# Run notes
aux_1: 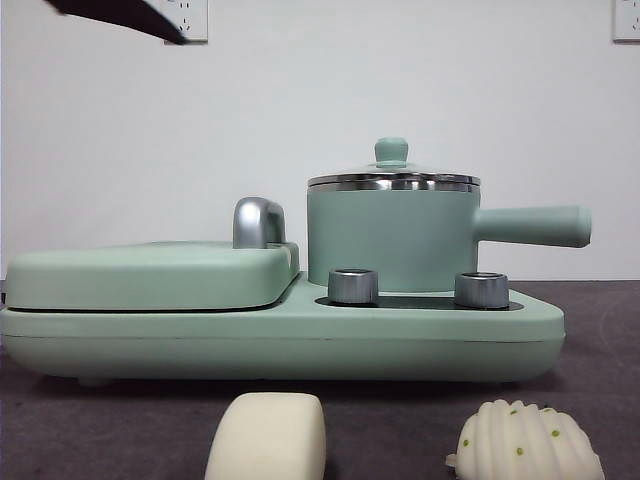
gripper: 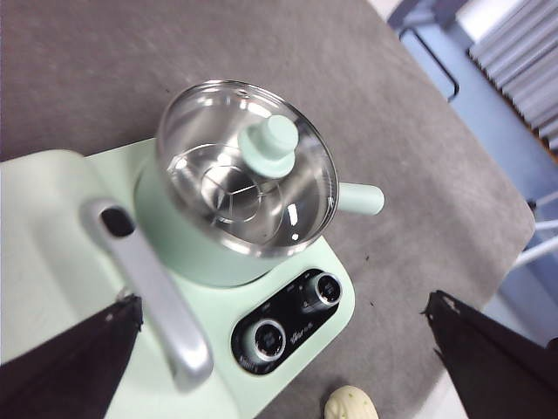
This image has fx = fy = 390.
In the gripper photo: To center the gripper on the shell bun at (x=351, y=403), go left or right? Right.
